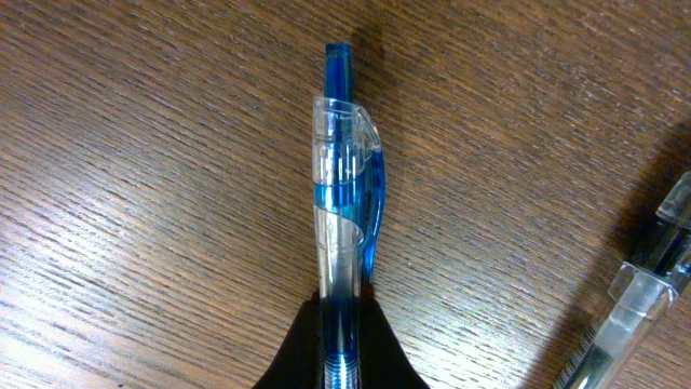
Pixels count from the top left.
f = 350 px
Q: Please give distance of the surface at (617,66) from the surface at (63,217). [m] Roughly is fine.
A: 0.14
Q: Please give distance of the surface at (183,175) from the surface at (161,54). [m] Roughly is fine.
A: 0.03
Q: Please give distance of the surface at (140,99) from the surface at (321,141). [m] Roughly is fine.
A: 0.04
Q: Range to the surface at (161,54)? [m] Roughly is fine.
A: 0.08
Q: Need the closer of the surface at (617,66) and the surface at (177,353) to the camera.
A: surface at (617,66)
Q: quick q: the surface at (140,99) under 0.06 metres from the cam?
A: No.
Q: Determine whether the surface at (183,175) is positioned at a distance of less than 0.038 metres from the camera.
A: No.
